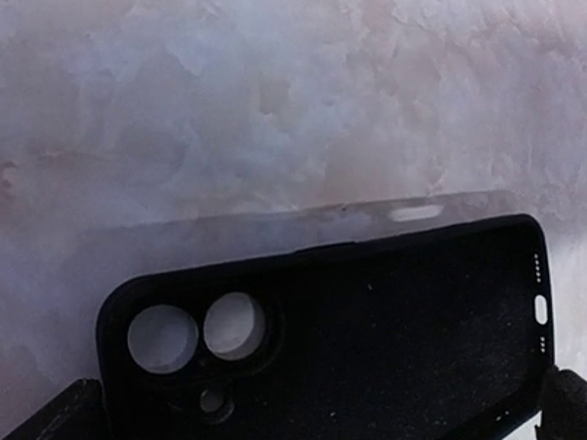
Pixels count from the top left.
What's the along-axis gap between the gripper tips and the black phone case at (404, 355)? About 3.7 centimeters.
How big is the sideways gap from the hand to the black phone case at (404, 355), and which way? Right by 2.4 centimeters.
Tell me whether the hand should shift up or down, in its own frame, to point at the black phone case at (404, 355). Down.
